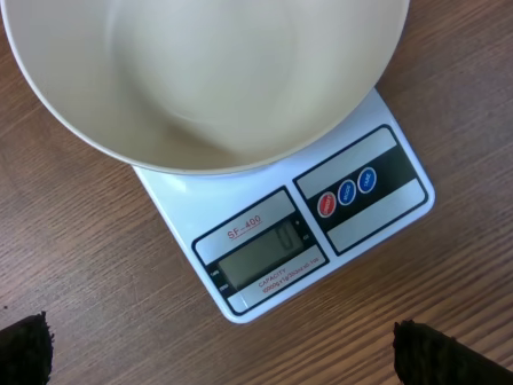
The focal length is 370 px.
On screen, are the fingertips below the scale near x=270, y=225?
yes
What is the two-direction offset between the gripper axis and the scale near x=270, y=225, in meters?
right 0.025, down 0.038
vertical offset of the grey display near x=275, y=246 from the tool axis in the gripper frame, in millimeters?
down 50
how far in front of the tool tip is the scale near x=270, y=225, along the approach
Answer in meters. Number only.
0.129
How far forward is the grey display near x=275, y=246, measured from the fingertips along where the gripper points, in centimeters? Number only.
12.4
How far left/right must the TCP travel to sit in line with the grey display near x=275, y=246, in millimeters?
right 28
